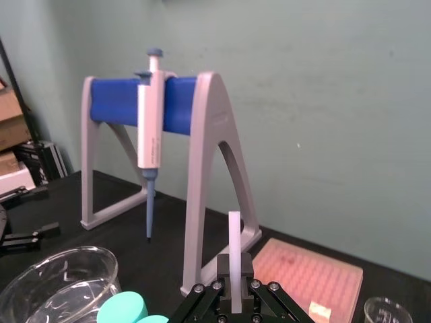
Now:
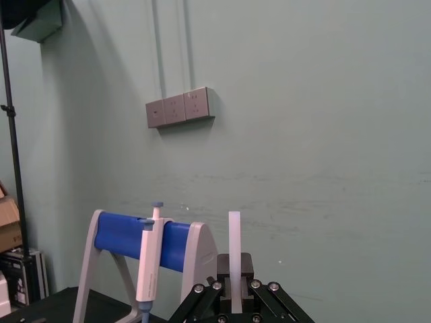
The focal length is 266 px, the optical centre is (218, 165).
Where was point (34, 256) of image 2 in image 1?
[48, 148]
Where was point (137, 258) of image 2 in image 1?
[136, 124]
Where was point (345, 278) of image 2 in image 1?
[369, 160]
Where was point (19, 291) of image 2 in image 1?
[42, 179]
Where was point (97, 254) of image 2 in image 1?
[96, 128]
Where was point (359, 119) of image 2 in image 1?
out of view
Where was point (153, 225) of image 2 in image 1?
[150, 79]
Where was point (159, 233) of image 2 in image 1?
[160, 90]
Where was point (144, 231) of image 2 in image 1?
[140, 86]
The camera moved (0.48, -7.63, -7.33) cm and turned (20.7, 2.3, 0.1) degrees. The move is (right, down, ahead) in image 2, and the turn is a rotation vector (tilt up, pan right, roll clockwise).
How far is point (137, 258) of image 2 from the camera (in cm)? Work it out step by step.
Same point in image 1: (136, 124)
Lens distortion: small
With the camera's turn undone = (136, 124) rotated by (-20.7, -2.3, -0.1) degrees = (123, 222)
Parallax in y = 222 − 258 = -36 px
Pixels from centre = 222 − 165 = 57 px
Depth = (focal length × move down − pixels from centre × move ahead) / parallax = (266 × (-7.63) − 57 × (-7.33)) / (-36) = (-2029.58 − (-417.81)) / (-36) = -1611.77 / (-36) = 44.8 cm
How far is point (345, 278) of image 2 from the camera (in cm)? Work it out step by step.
Same point in image 1: (369, 160)
Lens distortion: small
With the camera's turn undone = (369, 160) rotated by (-20.7, -2.3, -0.1) degrees = (364, 259)
Parallax in x = 364 − 345 = 19 px
Pixels from centre = 364 − 218 = 146 px
Depth = (focal length × move right − pixels from centre × move ahead) / parallax = (266 × 0.48 − 146 × (-7.33)) / 19 = (127.68 − (-1070.18)) / 19 = 1197.86 / 19 = 63.0 cm
